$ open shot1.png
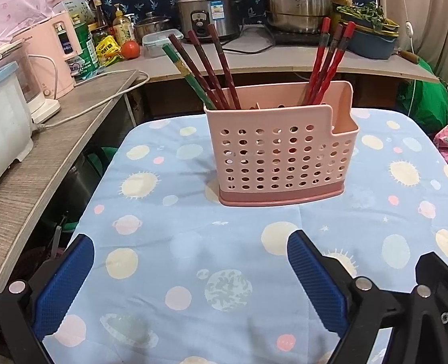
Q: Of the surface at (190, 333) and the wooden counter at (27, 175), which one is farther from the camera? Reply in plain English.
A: the wooden counter at (27, 175)
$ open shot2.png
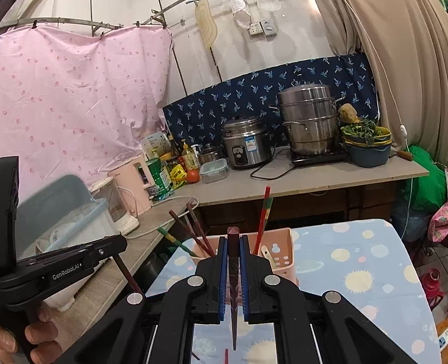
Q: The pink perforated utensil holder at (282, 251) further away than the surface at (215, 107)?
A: no
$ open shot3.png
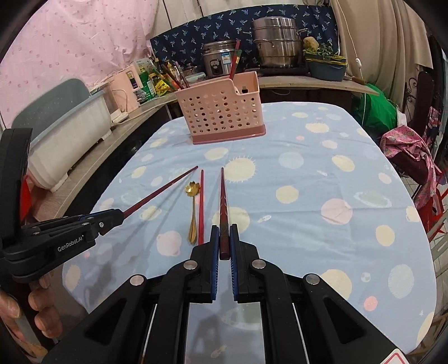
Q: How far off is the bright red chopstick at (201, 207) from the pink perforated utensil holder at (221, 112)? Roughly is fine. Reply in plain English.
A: Roughly 22 centimeters in a straight line.
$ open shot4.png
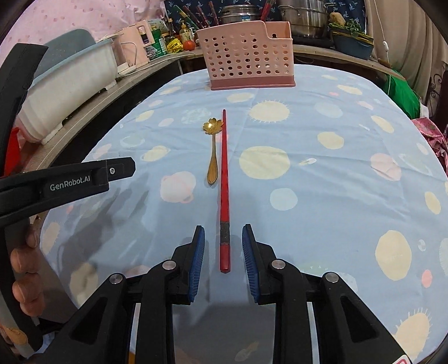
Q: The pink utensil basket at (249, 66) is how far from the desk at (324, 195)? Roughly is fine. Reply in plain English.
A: I'd say 30 centimeters.
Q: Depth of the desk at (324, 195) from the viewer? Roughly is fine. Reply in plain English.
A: Maybe 14 centimeters.
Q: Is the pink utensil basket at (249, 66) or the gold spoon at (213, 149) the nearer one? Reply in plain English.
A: Going with the gold spoon.
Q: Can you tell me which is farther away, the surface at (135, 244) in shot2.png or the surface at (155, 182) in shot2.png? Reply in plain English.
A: The surface at (155, 182) in shot2.png is further away.
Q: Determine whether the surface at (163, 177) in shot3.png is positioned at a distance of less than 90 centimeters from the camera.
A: yes
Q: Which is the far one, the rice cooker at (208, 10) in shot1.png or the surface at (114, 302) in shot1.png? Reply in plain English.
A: The rice cooker at (208, 10) in shot1.png is further.
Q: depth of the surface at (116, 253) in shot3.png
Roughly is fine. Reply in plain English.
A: I'd say 24 centimeters.
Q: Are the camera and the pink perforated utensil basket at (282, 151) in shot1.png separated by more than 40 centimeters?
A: no
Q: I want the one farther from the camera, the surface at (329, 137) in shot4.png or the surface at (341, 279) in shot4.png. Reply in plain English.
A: The surface at (329, 137) in shot4.png.
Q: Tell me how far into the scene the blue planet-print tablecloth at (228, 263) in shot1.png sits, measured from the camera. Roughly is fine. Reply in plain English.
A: That's 28 centimeters.
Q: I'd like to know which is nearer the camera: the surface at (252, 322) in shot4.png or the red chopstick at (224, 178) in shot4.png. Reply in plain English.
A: The surface at (252, 322) in shot4.png is the nearer one.
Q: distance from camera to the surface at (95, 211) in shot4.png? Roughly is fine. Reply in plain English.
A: Depth: 19 centimeters.
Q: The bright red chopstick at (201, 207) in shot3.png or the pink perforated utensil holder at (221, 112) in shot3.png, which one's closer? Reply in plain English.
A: The bright red chopstick sits closer.
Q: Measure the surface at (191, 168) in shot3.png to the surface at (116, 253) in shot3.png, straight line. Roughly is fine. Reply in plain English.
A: 23 centimeters
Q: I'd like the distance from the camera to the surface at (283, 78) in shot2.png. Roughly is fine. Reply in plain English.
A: The surface at (283, 78) in shot2.png sits about 104 centimeters away.
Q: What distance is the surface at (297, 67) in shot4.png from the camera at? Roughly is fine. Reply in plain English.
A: It's about 43 centimeters away.
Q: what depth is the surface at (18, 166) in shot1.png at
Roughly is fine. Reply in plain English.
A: 35 centimeters.
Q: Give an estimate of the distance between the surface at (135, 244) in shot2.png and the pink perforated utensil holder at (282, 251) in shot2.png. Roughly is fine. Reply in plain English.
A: 50 centimeters or so.
